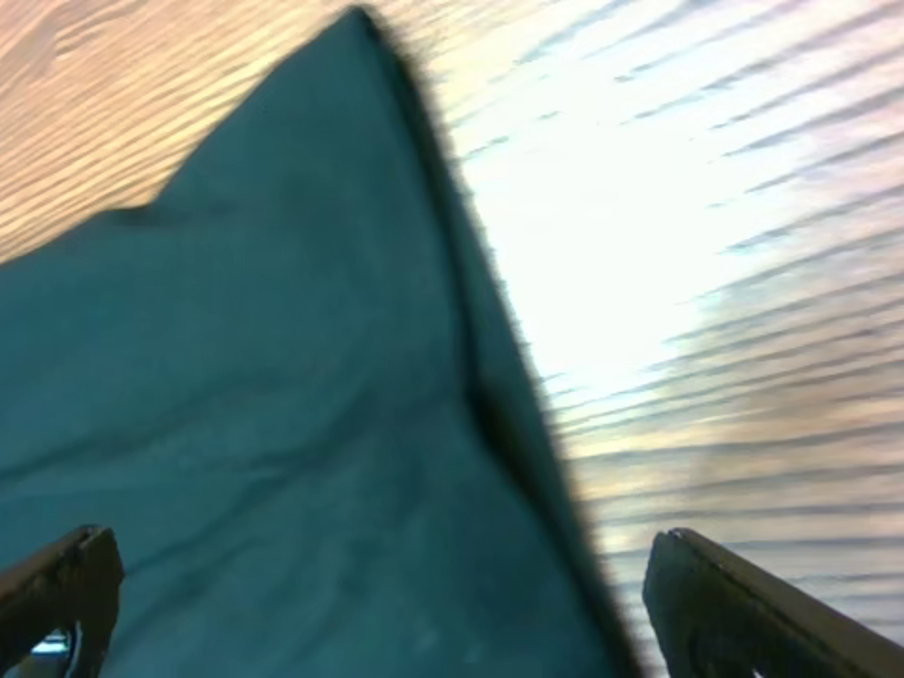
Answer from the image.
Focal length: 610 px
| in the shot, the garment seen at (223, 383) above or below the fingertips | Above |
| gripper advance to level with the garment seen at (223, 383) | 129 mm |
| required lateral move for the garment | Left |
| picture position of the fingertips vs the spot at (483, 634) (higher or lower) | Higher |
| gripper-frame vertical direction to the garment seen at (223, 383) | Down |
